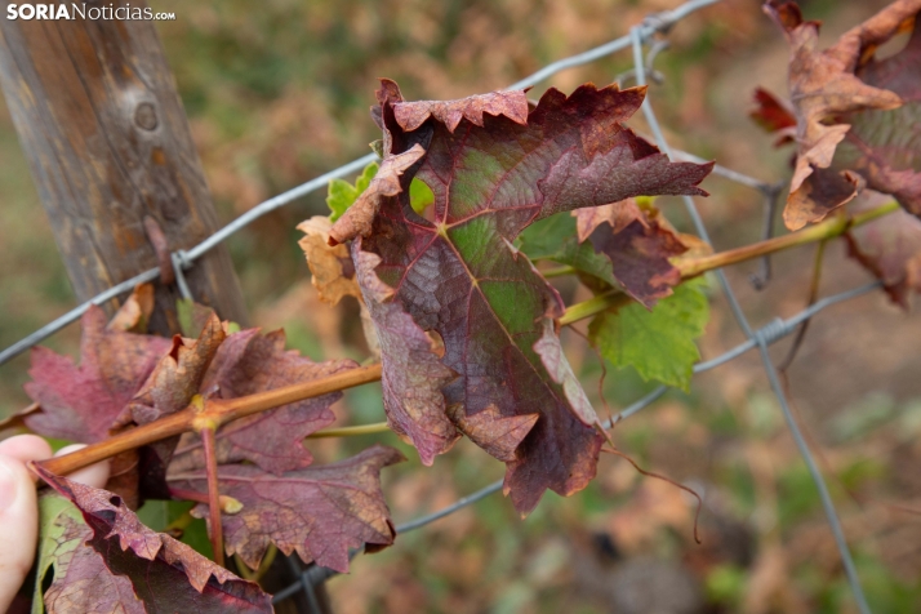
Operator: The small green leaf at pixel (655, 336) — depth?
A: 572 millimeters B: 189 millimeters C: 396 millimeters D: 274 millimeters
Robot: C
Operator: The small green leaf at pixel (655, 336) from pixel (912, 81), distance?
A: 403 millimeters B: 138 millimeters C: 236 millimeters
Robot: B
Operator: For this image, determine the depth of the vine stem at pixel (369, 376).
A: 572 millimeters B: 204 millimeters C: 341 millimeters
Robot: C
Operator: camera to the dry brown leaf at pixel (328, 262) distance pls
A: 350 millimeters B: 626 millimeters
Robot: A
